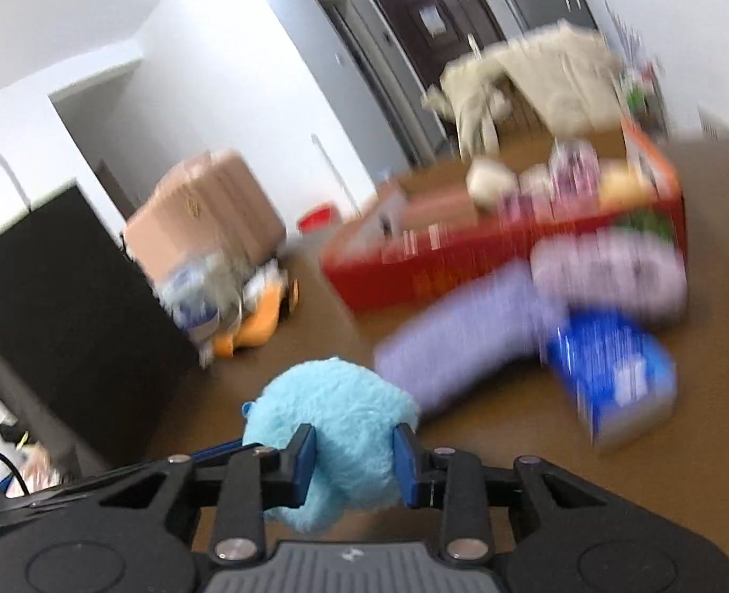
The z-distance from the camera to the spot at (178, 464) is 0.081 m.
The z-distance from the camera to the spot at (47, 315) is 0.336 m.
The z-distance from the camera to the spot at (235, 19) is 2.268 m.
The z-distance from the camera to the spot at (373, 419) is 0.134 m.
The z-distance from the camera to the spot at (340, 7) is 3.180 m.
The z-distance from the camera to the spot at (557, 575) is 0.042 m.
